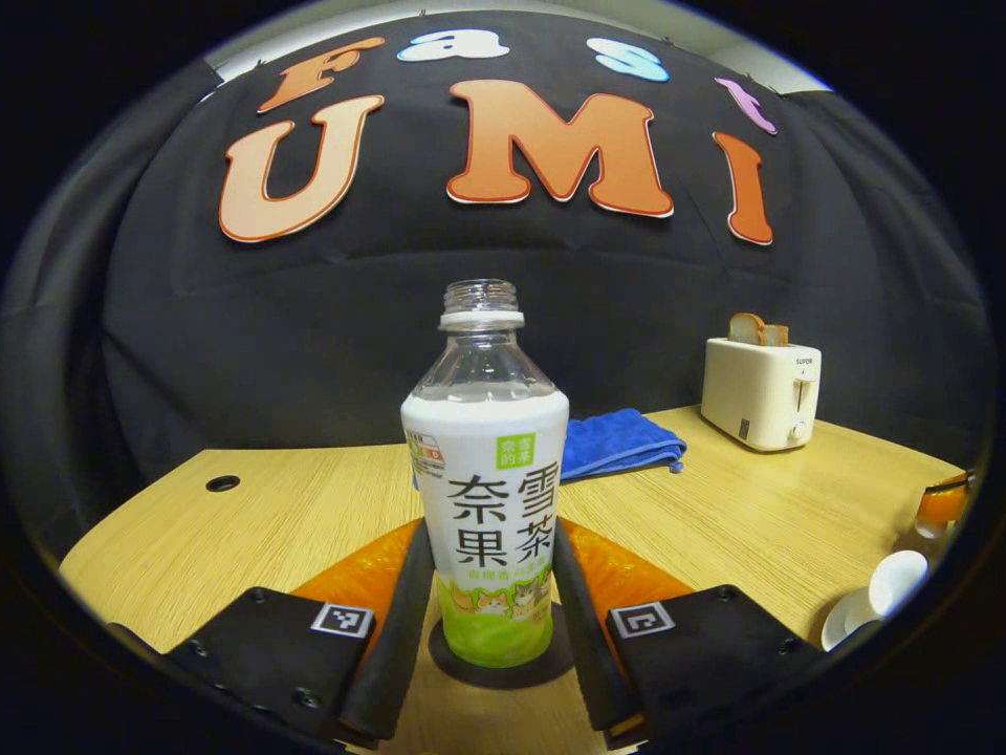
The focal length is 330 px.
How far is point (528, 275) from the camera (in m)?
0.472
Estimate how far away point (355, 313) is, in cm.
43.5
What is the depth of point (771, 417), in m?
0.356
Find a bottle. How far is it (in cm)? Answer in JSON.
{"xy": [483, 407], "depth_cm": 10.1}
